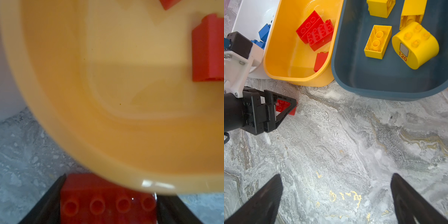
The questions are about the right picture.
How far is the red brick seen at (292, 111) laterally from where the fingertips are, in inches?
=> 3.8 inches left
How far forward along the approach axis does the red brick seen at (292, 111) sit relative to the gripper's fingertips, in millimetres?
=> roughly 202 millimetres
